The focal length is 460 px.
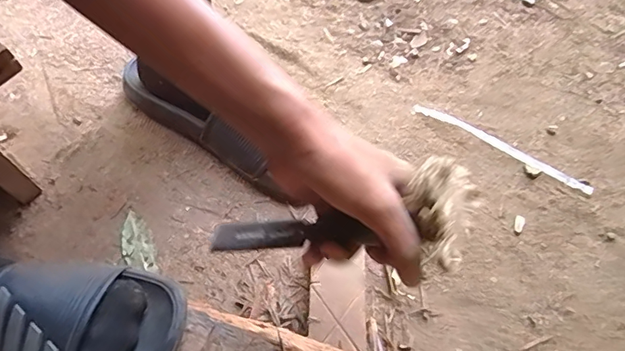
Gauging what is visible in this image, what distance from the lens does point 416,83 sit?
0.623 m

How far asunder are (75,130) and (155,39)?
0.313 metres

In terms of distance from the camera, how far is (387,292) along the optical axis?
0.465 meters

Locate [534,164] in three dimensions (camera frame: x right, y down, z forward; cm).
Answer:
(26.1, -1.3, 54.3)

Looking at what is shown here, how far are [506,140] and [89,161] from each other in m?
0.490

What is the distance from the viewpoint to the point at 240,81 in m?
0.264

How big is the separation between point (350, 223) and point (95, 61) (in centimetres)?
44.3

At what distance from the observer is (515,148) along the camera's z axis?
0.559 metres

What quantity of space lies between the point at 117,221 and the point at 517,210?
43.4cm

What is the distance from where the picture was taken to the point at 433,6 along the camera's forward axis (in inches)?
27.37

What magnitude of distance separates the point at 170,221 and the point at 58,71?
0.251m

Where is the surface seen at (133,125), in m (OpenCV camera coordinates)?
(-0.208, -0.058, 0.539)

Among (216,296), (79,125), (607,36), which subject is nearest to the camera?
(216,296)

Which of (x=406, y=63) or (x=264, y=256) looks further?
(x=406, y=63)

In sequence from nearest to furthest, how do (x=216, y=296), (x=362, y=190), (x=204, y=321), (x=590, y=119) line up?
(x=362, y=190), (x=204, y=321), (x=216, y=296), (x=590, y=119)

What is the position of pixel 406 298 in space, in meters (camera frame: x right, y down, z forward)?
(0.094, 0.122, 0.459)

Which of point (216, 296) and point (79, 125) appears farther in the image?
point (79, 125)

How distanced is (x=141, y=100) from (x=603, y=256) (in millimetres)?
540

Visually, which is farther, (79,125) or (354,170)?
(79,125)

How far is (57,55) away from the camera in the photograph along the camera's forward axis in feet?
1.894

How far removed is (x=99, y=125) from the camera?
0.534 m

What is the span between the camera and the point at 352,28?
0.668m

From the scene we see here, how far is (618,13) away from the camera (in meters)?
0.687
